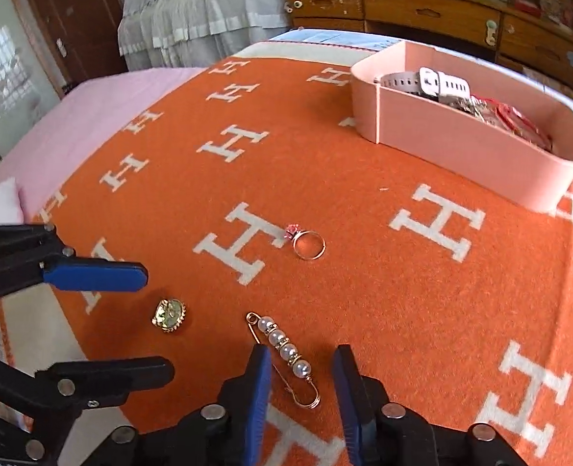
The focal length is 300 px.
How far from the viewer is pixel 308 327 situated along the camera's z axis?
0.133 meters

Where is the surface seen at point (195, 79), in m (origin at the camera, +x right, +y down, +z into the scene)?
(-0.133, -0.229, 0.389)

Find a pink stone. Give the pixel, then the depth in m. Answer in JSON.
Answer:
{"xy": [308, 241], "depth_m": 0.165}

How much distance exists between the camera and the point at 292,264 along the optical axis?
0.516 ft

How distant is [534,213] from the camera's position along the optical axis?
0.491ft

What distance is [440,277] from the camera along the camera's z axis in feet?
0.447

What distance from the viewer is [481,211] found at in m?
0.158

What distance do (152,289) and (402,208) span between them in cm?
15.5

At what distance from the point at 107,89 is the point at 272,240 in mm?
1308

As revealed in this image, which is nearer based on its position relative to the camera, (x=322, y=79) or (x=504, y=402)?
(x=504, y=402)

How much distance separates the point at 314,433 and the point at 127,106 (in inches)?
36.97

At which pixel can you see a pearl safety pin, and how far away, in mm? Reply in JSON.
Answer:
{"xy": [288, 356], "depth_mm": 122}

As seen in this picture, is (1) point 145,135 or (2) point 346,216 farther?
(1) point 145,135

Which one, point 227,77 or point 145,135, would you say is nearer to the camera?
point 145,135

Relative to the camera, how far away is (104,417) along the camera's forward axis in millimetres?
119

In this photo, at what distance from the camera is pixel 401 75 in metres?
0.187

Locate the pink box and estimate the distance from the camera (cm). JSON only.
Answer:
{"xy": [473, 151], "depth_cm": 15.9}

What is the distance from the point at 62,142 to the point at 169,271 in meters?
0.961

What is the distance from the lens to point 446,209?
6.39 inches

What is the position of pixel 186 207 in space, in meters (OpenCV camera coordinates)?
(-0.070, -0.019, 0.204)
